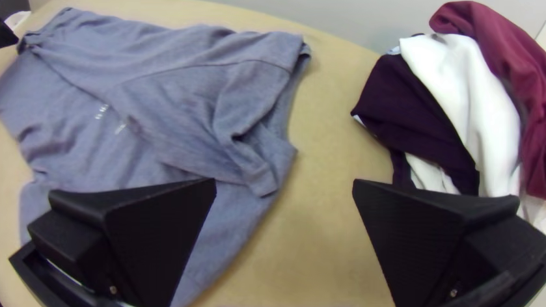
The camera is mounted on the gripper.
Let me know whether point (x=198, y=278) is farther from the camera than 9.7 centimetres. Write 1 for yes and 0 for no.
1
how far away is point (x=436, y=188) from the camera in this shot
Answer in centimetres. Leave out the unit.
17.9
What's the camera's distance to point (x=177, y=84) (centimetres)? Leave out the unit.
20.7
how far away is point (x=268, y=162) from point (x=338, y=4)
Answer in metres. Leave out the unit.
0.433
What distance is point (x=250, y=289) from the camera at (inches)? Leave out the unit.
6.0
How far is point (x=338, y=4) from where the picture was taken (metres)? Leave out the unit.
0.410
